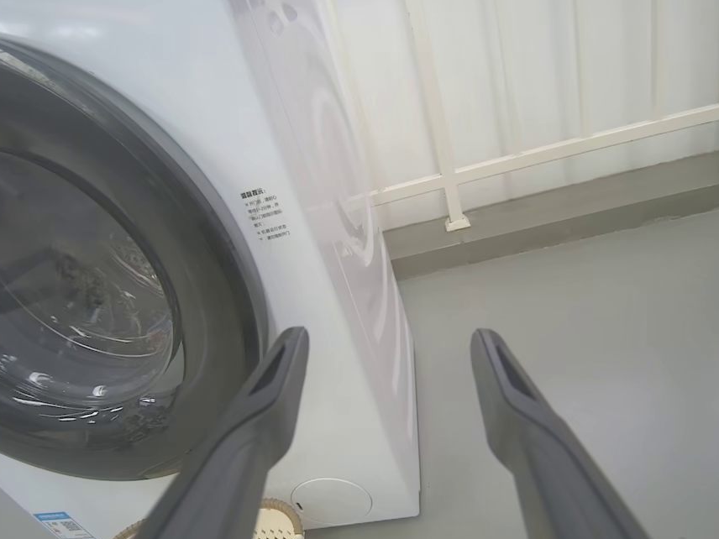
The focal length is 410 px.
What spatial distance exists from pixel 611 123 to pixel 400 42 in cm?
67.6

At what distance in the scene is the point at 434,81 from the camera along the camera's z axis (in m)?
1.201

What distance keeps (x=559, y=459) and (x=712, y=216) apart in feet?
4.629

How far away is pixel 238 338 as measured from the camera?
0.414 meters

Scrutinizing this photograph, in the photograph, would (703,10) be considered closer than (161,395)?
No

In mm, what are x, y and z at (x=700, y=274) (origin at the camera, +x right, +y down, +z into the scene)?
(776, 10, 890)

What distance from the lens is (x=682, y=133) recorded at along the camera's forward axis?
4.239ft

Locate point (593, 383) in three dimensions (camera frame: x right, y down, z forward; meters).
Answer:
(0.423, 0.205, 0.706)

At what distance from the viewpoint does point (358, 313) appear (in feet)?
1.544

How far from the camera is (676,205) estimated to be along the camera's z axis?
112.8cm

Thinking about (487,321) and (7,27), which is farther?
(487,321)

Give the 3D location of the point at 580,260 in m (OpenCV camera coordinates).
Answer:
(0.606, -0.025, 1.104)

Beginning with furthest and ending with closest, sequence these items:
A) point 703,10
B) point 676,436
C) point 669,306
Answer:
point 703,10 > point 669,306 > point 676,436

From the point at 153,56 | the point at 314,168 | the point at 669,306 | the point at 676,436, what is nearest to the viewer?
the point at 153,56

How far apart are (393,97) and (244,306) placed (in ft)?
3.470

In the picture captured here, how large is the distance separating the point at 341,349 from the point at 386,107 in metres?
1.036

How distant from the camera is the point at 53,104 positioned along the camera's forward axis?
0.340 m

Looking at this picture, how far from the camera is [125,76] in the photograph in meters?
0.348

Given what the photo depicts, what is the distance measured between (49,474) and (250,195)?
0.541 meters

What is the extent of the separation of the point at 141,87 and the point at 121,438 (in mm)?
401

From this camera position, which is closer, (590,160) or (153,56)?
(153,56)

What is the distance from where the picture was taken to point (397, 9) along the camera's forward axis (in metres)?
1.188

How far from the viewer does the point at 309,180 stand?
40.8cm
